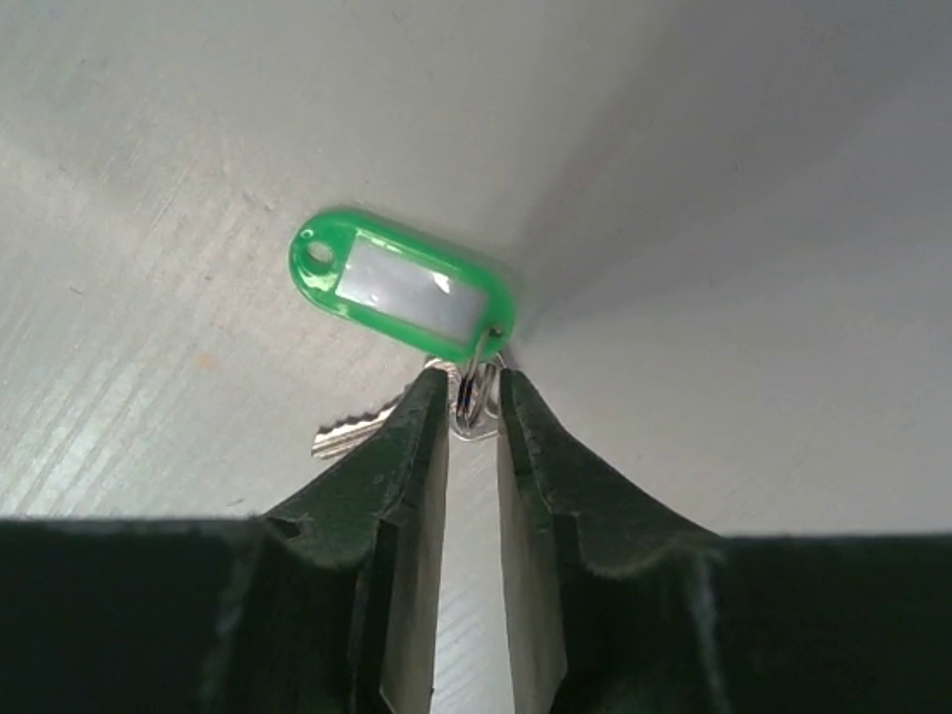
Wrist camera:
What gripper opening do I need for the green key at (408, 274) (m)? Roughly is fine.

I'd say 0.02 meters.

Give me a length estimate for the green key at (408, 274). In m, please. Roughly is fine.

It measures roughly 0.05 meters.

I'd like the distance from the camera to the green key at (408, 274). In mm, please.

Approximately 156 millimeters.

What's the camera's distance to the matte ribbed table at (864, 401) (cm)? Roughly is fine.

Close to 17 centimeters.

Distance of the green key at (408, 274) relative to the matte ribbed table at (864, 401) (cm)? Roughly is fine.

Close to 11 centimeters.

